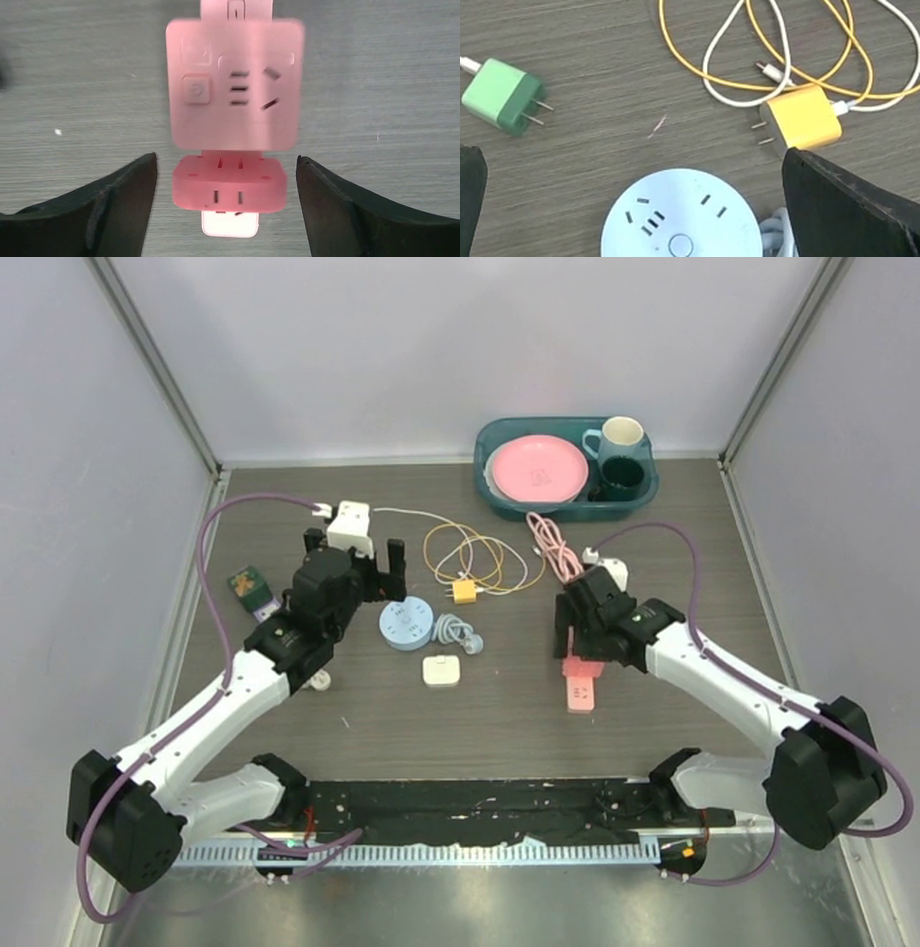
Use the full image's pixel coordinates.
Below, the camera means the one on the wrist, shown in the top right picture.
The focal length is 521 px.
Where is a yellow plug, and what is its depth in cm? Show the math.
Position in the image: (805, 120)
Edge pixels: (768, 130), (847, 107)
Apparent size = √((847 − 768)² + (130 − 107)²) = 82 px
Physical size ≈ 6.1 cm
Depth = focal length × physical size ÷ apparent size = 521 × 6.1 ÷ 82 = 38.8 cm
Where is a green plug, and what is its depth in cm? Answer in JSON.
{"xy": [502, 98], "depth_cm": 35.9}
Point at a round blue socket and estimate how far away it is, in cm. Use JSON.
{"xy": [681, 245], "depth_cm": 31.9}
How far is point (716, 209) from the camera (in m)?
0.327
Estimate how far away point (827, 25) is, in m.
0.421
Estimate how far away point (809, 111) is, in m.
0.362
